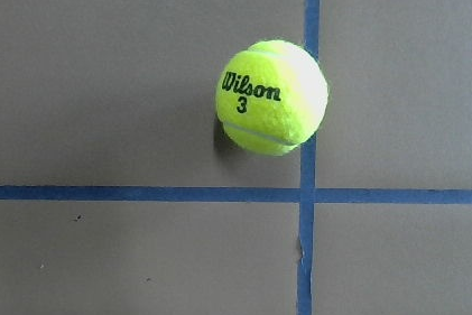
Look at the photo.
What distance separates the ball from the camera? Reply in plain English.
Approximately 291mm.
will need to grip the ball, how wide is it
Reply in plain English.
The ball: about 65mm.
